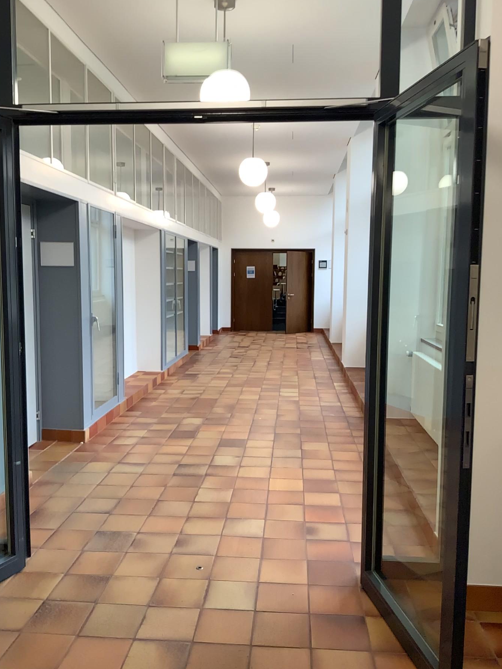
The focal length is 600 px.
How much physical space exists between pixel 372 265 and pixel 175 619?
6.03ft

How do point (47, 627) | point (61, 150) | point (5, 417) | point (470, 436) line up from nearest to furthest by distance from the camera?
1. point (470, 436)
2. point (47, 627)
3. point (5, 417)
4. point (61, 150)

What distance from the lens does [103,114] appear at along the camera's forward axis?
2.91m

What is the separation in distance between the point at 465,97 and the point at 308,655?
2.19 metres

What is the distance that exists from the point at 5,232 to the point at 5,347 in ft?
2.32

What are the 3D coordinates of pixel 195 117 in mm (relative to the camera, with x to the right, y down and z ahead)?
(-273, -1078, 2949)

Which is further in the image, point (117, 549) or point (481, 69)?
point (117, 549)

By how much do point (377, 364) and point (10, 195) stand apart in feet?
6.63

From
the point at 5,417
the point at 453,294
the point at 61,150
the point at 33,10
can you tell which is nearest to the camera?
the point at 453,294

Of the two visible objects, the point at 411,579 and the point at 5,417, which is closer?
the point at 411,579

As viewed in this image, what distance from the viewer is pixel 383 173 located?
2810 mm

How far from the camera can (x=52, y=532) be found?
3.51 m

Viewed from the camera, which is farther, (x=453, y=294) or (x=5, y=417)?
(x=5, y=417)

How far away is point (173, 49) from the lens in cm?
308

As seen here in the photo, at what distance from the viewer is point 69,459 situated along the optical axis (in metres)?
4.82

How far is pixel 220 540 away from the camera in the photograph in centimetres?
344

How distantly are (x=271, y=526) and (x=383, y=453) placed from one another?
3.94ft

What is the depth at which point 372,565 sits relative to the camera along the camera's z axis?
295cm

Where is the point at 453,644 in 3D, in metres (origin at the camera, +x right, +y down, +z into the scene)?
(0.71, 1.08, 2.10)

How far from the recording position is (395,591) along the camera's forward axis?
2809 mm

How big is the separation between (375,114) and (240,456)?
3083mm

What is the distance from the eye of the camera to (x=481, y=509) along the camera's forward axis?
268 centimetres

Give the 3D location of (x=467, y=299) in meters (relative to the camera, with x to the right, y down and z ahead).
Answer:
(0.71, -0.12, 1.97)
